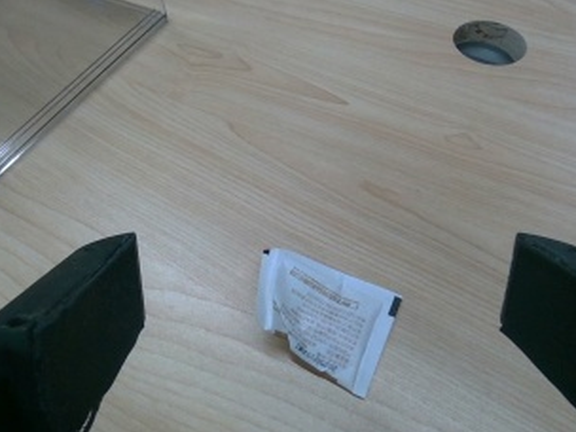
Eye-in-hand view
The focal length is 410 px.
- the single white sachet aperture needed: 6 cm
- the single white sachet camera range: 18 cm
